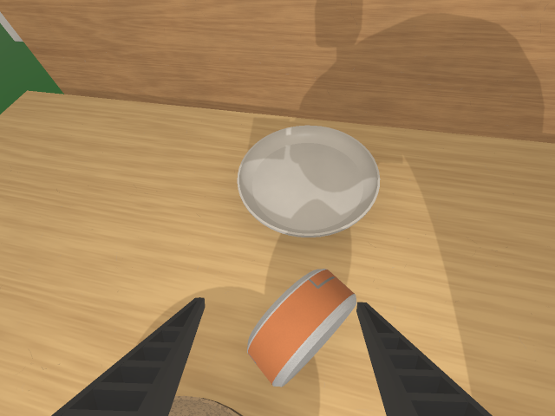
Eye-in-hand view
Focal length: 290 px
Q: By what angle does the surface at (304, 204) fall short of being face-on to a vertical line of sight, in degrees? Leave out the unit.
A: 0
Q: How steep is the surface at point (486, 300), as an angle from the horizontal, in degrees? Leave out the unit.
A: 0
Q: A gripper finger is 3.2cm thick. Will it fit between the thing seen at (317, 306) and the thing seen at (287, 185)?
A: Yes
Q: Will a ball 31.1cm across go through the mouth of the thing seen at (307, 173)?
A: No
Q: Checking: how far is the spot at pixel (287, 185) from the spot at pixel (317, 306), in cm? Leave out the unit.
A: 17.6
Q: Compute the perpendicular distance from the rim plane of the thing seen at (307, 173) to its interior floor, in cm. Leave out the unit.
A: 1.6
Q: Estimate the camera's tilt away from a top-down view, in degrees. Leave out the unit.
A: 34
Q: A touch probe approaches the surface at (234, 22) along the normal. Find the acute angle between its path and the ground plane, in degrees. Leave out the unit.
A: 0
